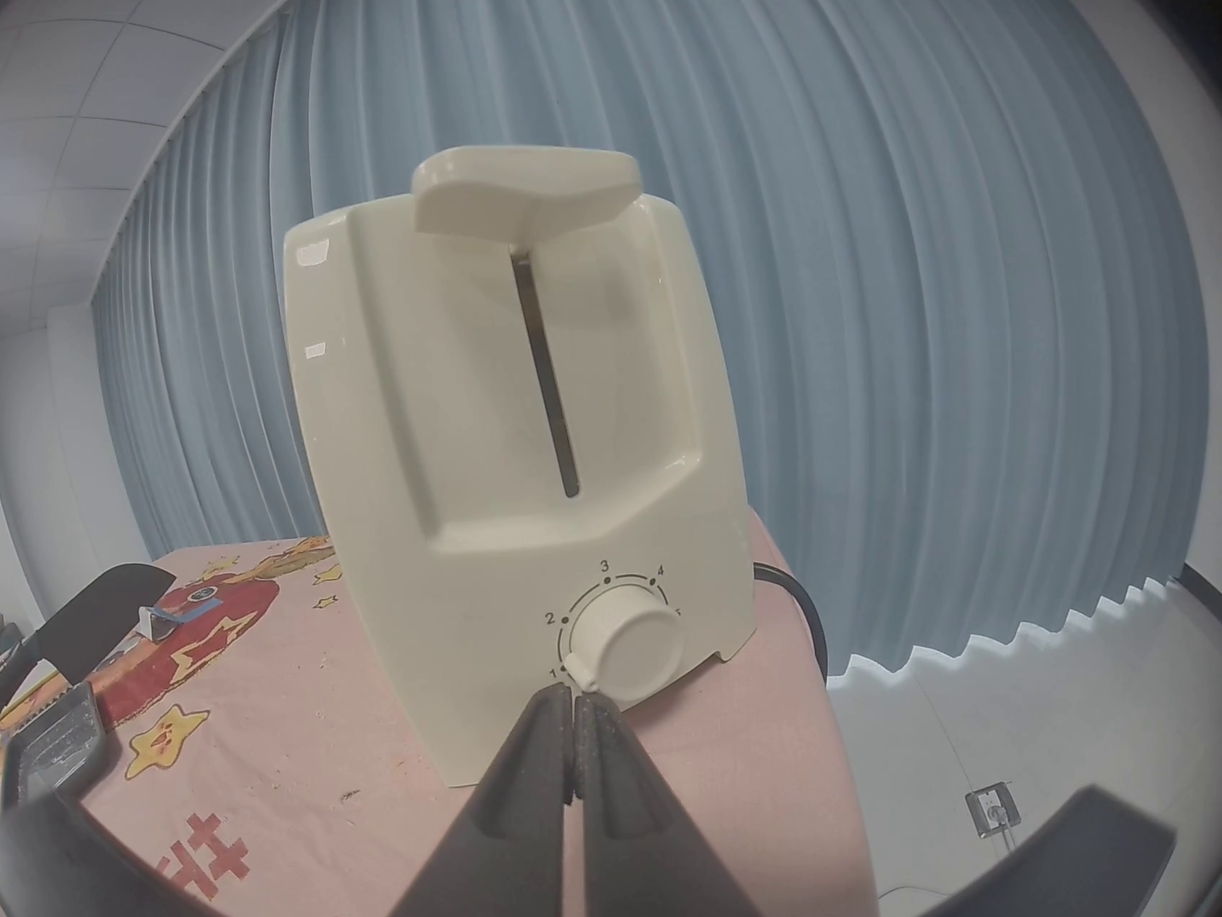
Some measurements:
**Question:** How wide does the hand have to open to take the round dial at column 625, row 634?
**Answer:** 3.0 cm

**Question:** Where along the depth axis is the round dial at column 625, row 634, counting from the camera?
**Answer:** 8.5 cm

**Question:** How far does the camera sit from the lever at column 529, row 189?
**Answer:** 5.5 cm

